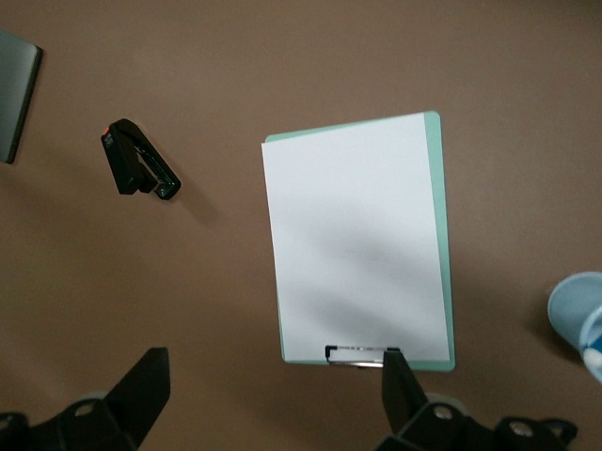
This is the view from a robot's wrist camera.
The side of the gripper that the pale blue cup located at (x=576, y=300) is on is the right.
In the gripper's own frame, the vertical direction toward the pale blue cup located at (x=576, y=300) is down.
